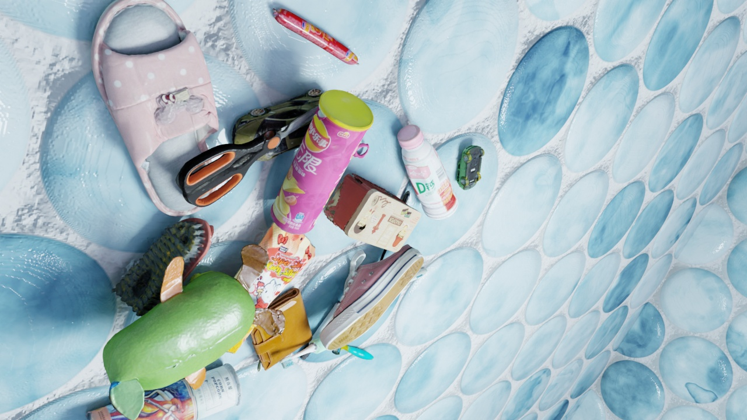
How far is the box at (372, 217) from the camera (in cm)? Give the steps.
Edges: (332, 193), (407, 238)
Physical size across the view ≈ 14.5 cm
Size in the image = √((407 − 332)² + (238 − 193)²) = 87 px
Focal length ≈ 540 px
Distance = focal length × physical size / size in the image = 540 × 14.5 / 87 = 90.0 cm
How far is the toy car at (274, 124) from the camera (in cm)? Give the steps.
Edges: (232, 135), (318, 105)
Physical size across the view ≈ 12.2 cm
Size in the image = √((318 − 232)² + (135 − 105)²) = 91 px
Distance = focal length × physical size / size in the image = 540 × 12.2 / 91 = 72.4 cm
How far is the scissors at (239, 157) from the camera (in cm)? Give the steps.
Edges: (182, 193), (316, 109)
Physical size across the view ≈ 20.2 cm
Size in the image = √((316 − 182)² + (193 − 109)²) = 158 px
Distance = focal length × physical size / size in the image = 540 × 20.2 / 158 = 69.0 cm
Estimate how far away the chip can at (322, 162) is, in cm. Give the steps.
Edges: (355, 95), (293, 234)
Physical size across the view ≈ 20.4 cm
Size in the image = √((355 − 293)² + (234 − 95)²) = 152 px
Distance = focal length × physical size / size in the image = 540 × 20.4 / 152 = 72.5 cm
